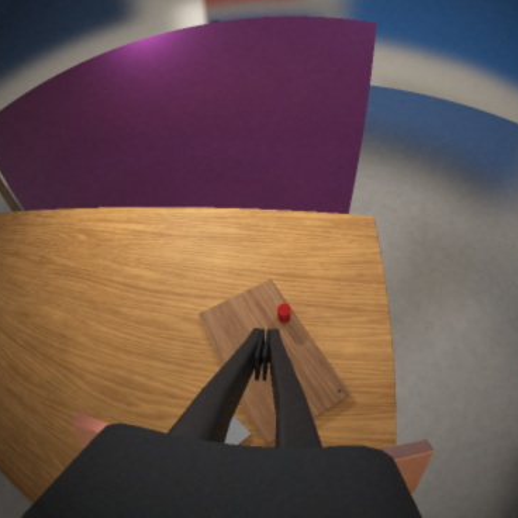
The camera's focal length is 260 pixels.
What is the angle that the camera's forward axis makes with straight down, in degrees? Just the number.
38

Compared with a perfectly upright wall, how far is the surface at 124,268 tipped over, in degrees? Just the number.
90

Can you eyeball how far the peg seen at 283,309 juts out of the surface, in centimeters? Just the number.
2

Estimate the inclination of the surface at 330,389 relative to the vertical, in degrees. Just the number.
89

